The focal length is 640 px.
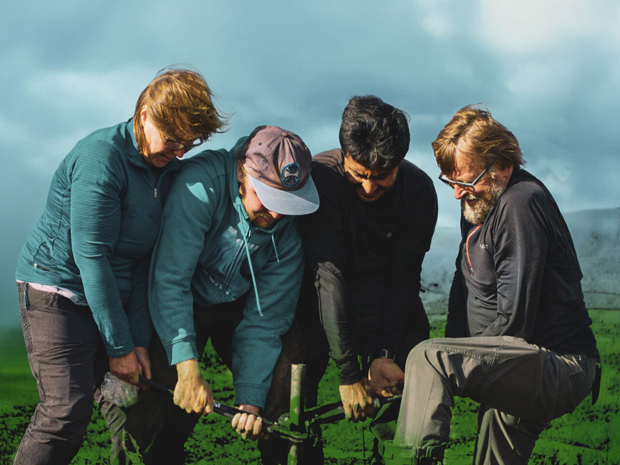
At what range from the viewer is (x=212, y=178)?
3.39 metres

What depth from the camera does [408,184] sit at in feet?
12.5

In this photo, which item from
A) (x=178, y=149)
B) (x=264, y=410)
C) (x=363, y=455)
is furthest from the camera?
(x=363, y=455)

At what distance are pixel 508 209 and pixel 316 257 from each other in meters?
1.09

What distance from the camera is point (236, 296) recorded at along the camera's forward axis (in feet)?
11.9

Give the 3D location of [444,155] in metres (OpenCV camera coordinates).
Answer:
(0.74, -0.42, 3.50)

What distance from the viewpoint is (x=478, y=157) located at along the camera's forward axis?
3.41 meters

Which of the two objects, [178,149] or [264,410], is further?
[264,410]

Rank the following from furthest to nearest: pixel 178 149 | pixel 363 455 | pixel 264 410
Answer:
pixel 363 455, pixel 264 410, pixel 178 149

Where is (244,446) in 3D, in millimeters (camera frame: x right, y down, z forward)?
(-767, 2499, 7438)

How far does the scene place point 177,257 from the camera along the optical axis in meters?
3.34

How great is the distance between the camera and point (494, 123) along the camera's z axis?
345cm

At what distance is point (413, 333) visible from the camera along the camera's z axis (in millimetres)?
4086

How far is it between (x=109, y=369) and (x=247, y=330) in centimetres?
79

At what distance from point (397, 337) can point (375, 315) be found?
0.62 ft

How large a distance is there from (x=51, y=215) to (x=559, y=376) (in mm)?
2668

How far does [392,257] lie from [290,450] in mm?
1309

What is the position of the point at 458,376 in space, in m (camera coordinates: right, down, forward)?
(0.69, 0.67, 2.97)

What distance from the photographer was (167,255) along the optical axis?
3.35 m

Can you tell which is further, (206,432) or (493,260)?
(206,432)

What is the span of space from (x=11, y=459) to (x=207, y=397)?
5.11 m

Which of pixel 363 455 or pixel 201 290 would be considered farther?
pixel 363 455

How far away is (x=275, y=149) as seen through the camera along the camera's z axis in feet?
10.7
